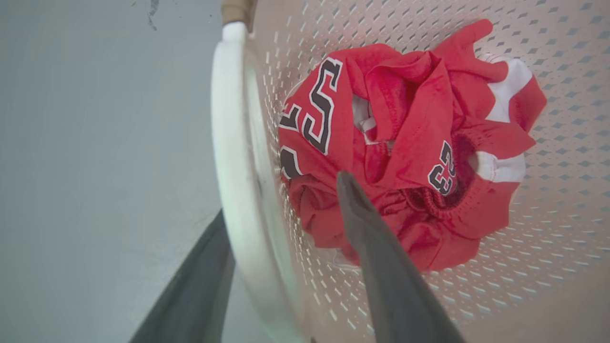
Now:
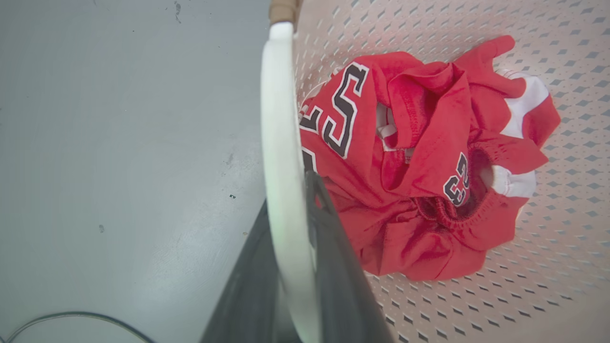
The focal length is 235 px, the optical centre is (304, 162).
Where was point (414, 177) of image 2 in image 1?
[397, 169]
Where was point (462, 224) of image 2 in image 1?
[449, 212]
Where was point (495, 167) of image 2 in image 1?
[480, 154]
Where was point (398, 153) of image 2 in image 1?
[380, 145]
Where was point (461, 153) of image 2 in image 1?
[444, 142]
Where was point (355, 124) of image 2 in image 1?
[333, 119]
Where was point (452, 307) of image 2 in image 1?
[445, 297]
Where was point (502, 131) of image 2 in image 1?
[487, 117]
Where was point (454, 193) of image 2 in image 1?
[440, 182]
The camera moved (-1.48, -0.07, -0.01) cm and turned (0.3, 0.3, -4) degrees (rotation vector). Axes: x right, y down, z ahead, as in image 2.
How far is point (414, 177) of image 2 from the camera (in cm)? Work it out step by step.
Match in image 1: (397, 169)
Lens distortion: small
Corrected for the turn = (397, 169) rotated by (-0.3, -0.3, 4) degrees = (395, 177)
Shift in x = 395 - 414 = -19 px
Pixels from centre = 395 - 304 = 91 px
Depth = (focal length * move right - pixels from centre * move ahead) / shift = (235 * (-1.48) - 91 * (-0.01)) / (-19) = (-347.8 - (-0.91)) / (-19) = -346.89 / (-19) = 18.3 cm
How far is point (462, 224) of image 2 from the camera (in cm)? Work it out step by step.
Match in image 1: (449, 212)
Lens distortion: small
Corrected for the turn = (449, 212) rotated by (-0.3, -0.3, 4) degrees = (444, 223)
Shift in x = 444 - 462 = -18 px
Pixels from centre = 444 - 304 = 140 px
Depth = (focal length * move right - pixels from centre * move ahead) / shift = (235 * (-1.48) - 140 * (-0.01)) / (-18) = (-347.8 - (-1.4)) / (-18) = -346.4 / (-18) = 19.2 cm
